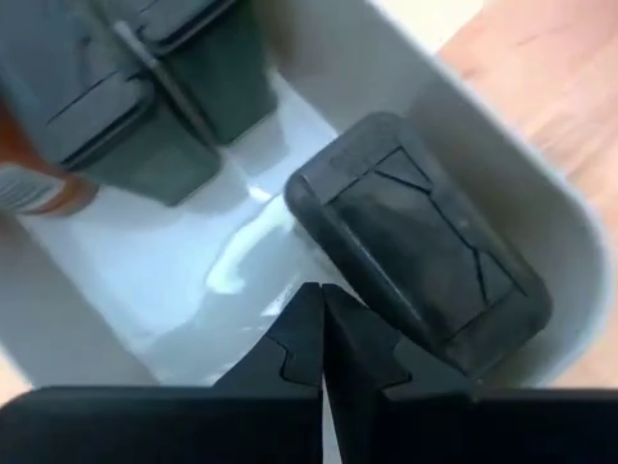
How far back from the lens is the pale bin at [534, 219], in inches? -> Approximately 4.2 inches
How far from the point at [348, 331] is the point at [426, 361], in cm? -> Approximately 1.6 centimetres
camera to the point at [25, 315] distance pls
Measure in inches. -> Approximately 5.0 inches
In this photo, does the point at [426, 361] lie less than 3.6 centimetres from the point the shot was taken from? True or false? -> False
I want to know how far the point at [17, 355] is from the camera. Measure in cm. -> Approximately 11.3 centimetres
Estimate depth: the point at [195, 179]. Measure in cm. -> Approximately 15.6 centimetres
